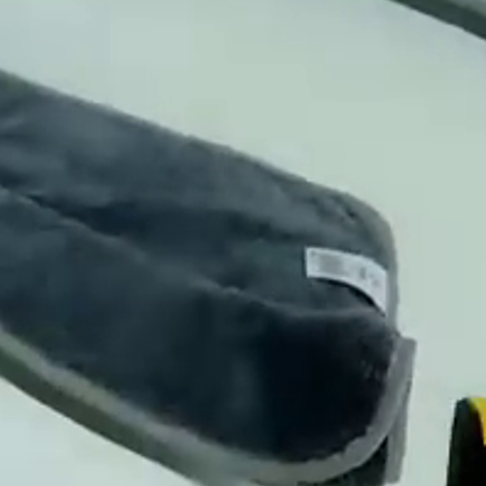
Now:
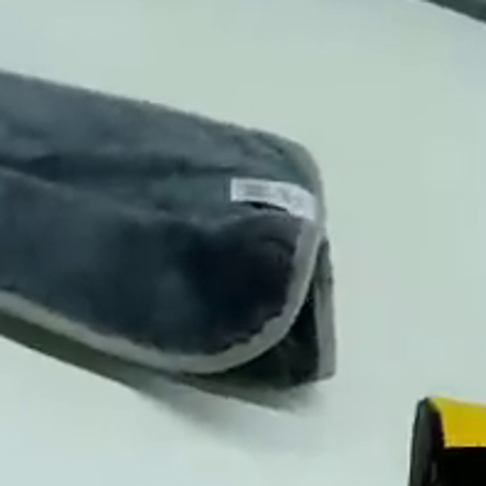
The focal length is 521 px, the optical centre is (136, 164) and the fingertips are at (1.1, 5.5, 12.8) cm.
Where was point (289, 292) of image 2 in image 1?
[377, 411]
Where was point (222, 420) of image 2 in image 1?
out of view
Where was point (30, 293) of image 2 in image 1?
[91, 373]
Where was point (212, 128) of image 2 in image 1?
[287, 184]
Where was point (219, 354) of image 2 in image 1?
[293, 465]
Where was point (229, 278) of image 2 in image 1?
[306, 377]
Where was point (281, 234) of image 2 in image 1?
[374, 348]
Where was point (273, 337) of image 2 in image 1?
[356, 459]
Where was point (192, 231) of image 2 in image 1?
[268, 316]
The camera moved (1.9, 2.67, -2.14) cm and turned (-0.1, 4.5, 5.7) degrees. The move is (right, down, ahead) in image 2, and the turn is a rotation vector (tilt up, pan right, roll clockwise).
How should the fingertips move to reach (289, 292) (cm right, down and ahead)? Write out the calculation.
Same point in image 1: (377, 411)
Lens distortion: too large to triangulate
Estimated depth ≈ 15.6 cm
Right of the camera ≈ 4.8 cm
Down from the camera ≈ 4.0 cm
From the fingertips = (right, down, depth) - fingertips = (4.8, 4.0, 15.6) - (1.1, 5.5, 12.8) = (3.7, -1.5, 2.8) cm
Between the fingers? no
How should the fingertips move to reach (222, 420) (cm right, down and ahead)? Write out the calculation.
Same point in image 1: out of view, so can't triangulate
Estimated depth ≈ 17.5 cm
Right of the camera ≈ 3.2 cm
Down from the camera ≈ 9.5 cm
From the fingertips = (right, down, depth) - fingertips = (3.2, 9.5, 17.5) - (1.1, 5.5, 12.8) = (2.1, 4.0, 4.7) cm
Between the fingers? no
